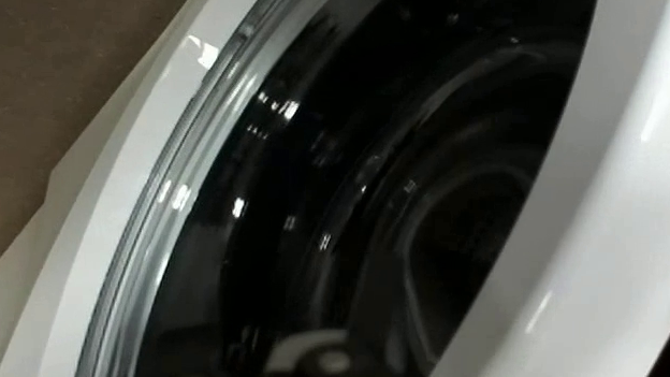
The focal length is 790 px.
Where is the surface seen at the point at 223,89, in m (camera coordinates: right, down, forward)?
(-0.067, -0.061, 0.507)

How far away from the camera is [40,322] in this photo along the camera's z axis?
0.466 meters

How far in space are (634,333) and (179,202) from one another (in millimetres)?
344

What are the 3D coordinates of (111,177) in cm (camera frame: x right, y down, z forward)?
(-12.7, -0.6, 48.8)

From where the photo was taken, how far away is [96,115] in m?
0.864

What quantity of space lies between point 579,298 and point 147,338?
0.320 meters

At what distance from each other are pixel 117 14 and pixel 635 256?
2.360 feet

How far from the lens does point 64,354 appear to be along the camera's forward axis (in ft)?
1.456

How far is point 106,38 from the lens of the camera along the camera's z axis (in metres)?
0.831

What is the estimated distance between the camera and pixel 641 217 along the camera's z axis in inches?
7.39

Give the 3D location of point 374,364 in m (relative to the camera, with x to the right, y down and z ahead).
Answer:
(0.006, 0.026, 0.116)

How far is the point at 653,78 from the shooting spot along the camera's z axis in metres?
0.193

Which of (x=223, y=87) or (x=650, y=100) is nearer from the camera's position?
(x=650, y=100)

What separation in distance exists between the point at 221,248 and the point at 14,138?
0.463 metres

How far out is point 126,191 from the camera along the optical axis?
19.13 inches

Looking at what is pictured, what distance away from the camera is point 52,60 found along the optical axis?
831 mm

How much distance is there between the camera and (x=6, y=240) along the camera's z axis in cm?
92.1

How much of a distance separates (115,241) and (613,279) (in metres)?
0.347

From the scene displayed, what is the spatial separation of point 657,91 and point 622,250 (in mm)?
42
